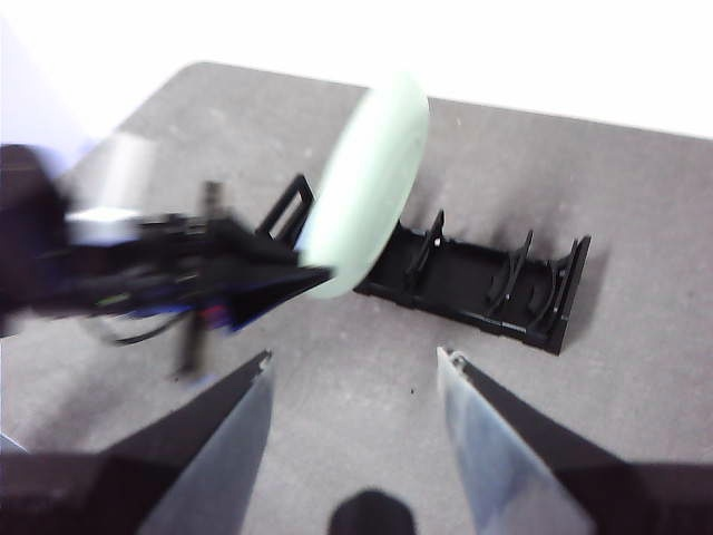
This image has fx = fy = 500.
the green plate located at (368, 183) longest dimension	21.3 cm
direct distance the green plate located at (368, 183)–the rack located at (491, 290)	29.4 cm
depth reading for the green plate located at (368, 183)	39.9 cm
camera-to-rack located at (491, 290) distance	62.9 cm
